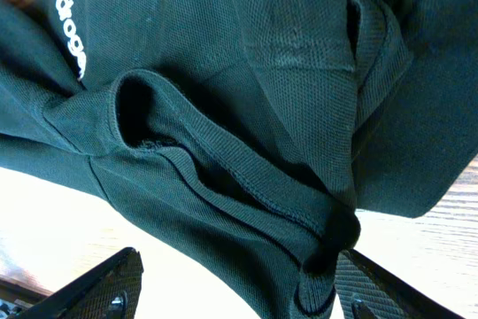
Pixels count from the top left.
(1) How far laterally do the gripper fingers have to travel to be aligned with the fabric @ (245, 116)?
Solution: 3 millimetres right
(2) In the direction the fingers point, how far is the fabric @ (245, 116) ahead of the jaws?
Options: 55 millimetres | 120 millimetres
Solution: 55 millimetres
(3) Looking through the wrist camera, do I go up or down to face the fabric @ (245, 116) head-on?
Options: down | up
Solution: up
